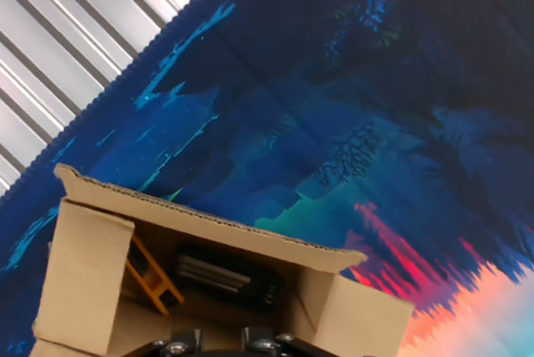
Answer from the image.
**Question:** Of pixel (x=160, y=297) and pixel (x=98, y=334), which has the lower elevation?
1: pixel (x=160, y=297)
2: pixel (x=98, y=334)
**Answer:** 1

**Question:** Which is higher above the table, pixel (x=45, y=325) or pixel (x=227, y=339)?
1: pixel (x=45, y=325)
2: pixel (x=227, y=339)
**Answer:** 1

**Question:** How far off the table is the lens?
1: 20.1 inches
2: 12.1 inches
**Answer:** 1

